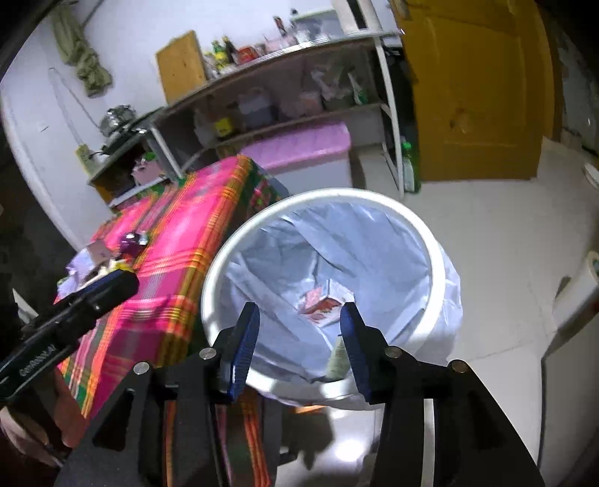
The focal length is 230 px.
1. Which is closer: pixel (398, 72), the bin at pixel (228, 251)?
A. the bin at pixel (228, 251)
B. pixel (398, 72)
A
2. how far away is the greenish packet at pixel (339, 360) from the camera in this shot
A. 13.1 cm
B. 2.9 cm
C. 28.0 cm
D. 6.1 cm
C
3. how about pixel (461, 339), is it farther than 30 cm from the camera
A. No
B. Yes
B
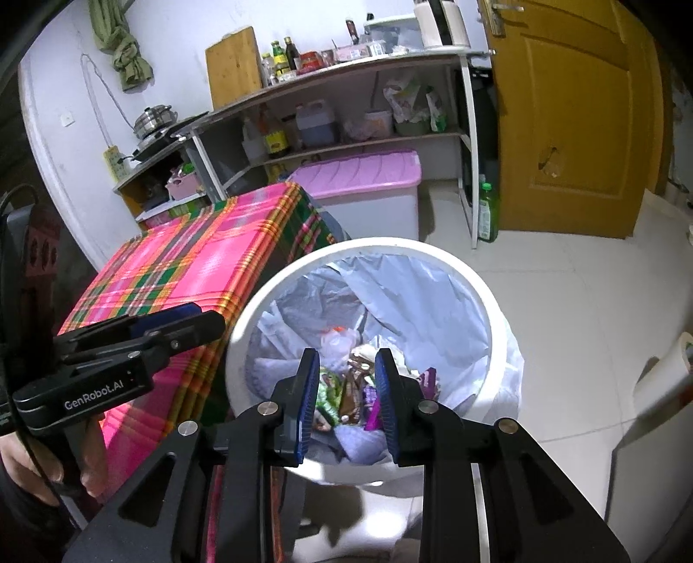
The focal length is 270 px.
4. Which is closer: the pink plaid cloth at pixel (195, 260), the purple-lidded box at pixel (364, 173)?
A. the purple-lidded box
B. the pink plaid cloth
B
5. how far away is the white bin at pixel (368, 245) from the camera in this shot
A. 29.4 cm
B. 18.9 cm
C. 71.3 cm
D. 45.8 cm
A
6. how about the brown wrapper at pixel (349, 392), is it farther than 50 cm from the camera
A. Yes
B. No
B
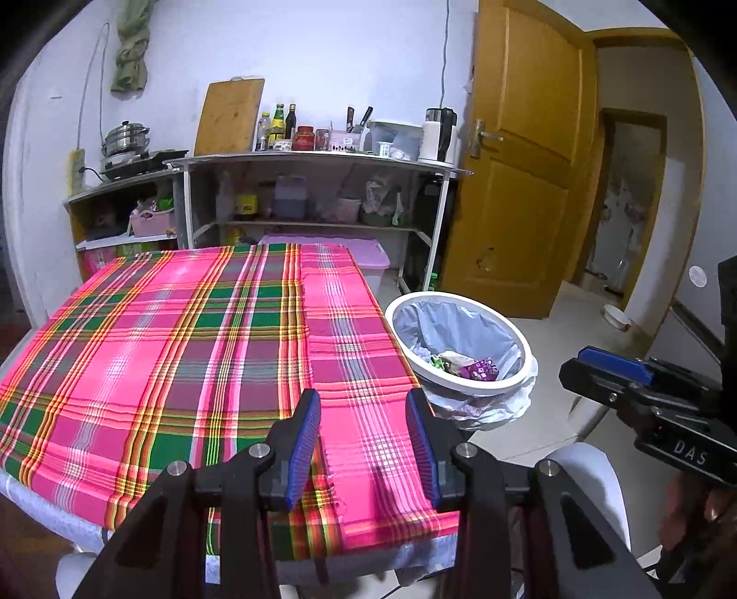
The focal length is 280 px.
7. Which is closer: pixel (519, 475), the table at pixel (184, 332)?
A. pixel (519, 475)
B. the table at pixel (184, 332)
A
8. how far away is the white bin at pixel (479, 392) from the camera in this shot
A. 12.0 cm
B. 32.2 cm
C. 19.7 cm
B
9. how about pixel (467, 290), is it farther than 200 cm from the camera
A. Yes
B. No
B
